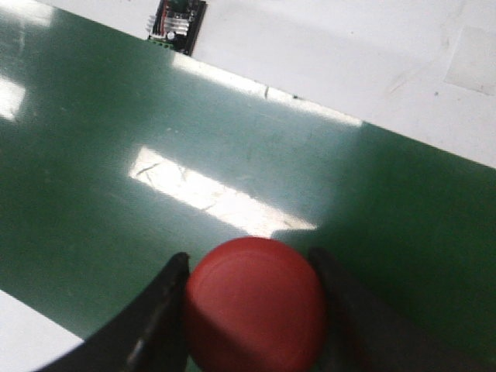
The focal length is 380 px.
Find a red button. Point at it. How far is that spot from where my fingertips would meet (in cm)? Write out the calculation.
Where the fingertips would meet: pixel (255, 281), depth: about 11.7 cm
Red button: pixel (256, 318), depth: about 8.7 cm
Forward = object depth - fingertip depth = 8.7 - 11.7 = -3.0 cm
Right of the fingertips: about -0.1 cm
Down from the fingertips: about 0.0 cm
Total distance = sqrt(forward^2 + right^2 + down^2) = sqrt((-3.0)^2 + (-0.1)^2 + 0.0^2) = 3.0 cm
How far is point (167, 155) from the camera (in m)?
0.193
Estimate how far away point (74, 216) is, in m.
0.196
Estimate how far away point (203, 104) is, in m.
0.194
